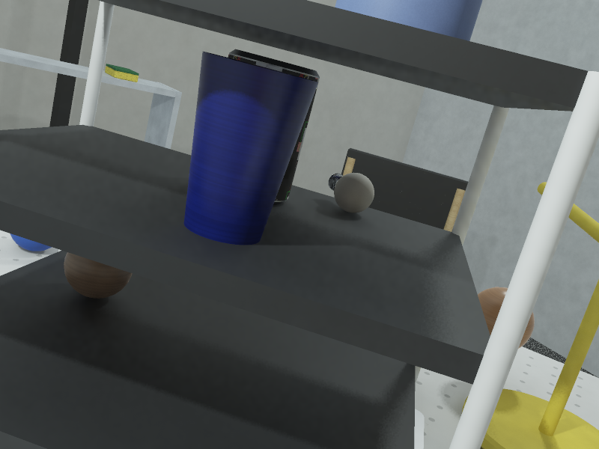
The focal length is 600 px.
the bulb at x=352, y=191 farther than the point at x=19, y=422 by (mm) ... 146
the point at x=242, y=322 farther than the cup at x=241, y=146 by (mm) ... 252
the point at x=372, y=170 farther than the point at x=254, y=255 by (mm) ... 1696
the point at x=245, y=402 farther than the point at x=241, y=195 by (mm) ... 106
the point at x=368, y=330 distance from lens (mm) ... 299
true distance the point at x=19, y=422 to the cup at x=241, y=146 (mm) ... 217
the point at x=241, y=195 → the bulb at x=352, y=191 length (mm) ... 185
